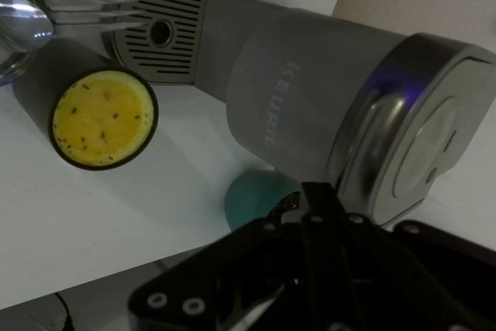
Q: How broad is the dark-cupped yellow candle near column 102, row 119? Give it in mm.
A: 82 mm
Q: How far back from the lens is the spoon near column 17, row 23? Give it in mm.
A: 170 mm
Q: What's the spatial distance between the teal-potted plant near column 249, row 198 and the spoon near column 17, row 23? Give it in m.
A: 0.432 m
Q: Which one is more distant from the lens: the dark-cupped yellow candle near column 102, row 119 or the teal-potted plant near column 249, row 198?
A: The teal-potted plant
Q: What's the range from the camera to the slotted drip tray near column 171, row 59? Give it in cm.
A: 37.7 cm
